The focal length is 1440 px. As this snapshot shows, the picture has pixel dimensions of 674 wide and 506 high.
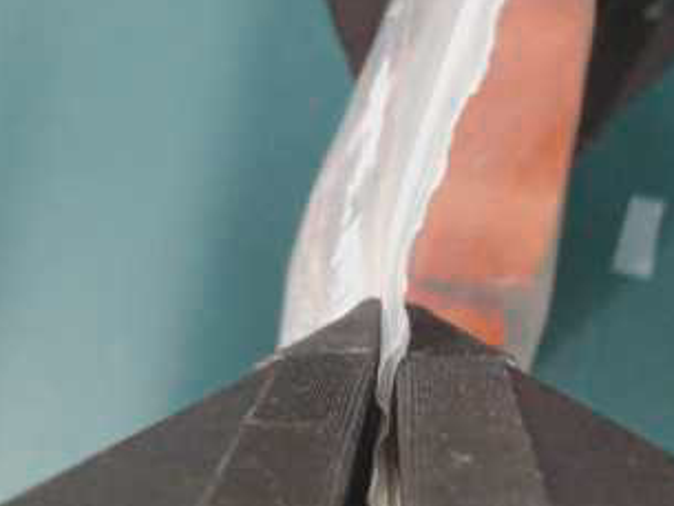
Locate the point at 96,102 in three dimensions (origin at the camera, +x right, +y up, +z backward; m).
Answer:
(-0.056, 0.035, -0.338)

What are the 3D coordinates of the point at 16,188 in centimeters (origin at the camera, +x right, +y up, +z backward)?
(-7.5, 1.5, -34.1)

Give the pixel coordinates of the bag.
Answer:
(451, 120)

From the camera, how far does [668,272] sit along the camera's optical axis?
33.5 centimetres

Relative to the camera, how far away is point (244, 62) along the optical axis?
1.099 feet

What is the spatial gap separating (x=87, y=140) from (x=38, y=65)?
20mm

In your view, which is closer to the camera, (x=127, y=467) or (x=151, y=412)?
(x=127, y=467)

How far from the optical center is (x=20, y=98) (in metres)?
0.34

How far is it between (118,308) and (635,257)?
0.403 feet

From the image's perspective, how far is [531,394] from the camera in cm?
11.7

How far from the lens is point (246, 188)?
338mm

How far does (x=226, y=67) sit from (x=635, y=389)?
0.12 meters

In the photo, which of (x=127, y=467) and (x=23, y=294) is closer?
(x=127, y=467)

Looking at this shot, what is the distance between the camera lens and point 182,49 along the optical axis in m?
0.34

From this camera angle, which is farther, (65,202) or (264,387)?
(65,202)

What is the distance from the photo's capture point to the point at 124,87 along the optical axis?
0.34 meters

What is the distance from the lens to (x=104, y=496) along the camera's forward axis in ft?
0.32
